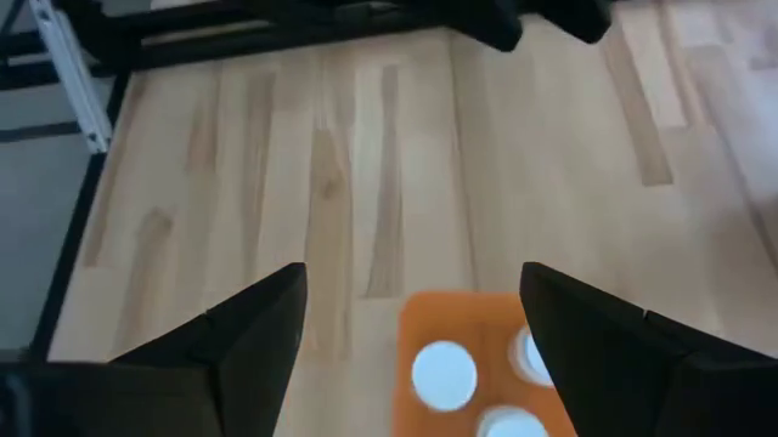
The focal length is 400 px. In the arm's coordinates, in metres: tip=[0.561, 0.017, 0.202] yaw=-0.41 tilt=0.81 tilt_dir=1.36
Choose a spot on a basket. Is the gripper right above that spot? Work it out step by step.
Basket: pixel (468, 317)
Where the gripper would land: (452, 344)
Gap right in the picture: about 0.010 m
Gap up in the picture: about 0.027 m
Picture right, in the arm's axes = (cos(yaw), sin(yaw)) = (cos(-0.41), sin(-0.41)) = (0.917, -0.399)
Picture up, in the arm's axes = (-sin(yaw), cos(yaw)) = (0.399, 0.917)
Move = gap right * picture right + gap up * picture up = 0.010 * (0.917, -0.399) + 0.027 * (0.399, 0.917) = (0.020, 0.021) m
Target = tip + move = (0.561, 0.017) + (0.020, 0.021) = (0.581, 0.038) m
Length of the move = sqrt(0.020^2 + 0.021^2) = 0.029 m
Lined up (within 0.02 m)? 0.029 >= 0.02, so no
